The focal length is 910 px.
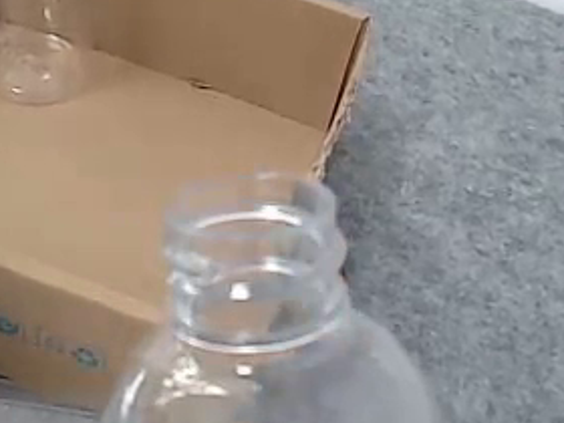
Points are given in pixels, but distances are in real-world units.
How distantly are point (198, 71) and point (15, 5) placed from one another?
0.078m

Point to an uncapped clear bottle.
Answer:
(270, 395)

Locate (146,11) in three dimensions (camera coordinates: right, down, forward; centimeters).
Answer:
(-5.5, -8.1, 37.5)

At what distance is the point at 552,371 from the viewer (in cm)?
32.6

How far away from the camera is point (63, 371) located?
10.44 inches

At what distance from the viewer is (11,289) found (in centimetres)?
24.9

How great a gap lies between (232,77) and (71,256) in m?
0.111

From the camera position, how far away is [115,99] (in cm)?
38.0

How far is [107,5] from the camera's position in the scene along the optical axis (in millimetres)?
378

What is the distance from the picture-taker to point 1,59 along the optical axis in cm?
36.6

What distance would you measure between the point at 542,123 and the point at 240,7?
153 millimetres

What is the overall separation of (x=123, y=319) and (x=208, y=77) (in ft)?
0.557

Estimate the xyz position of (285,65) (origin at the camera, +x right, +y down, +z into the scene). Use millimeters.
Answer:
(1, -59, 371)

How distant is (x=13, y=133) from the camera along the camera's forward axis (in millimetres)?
357

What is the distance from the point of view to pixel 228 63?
1.246 feet
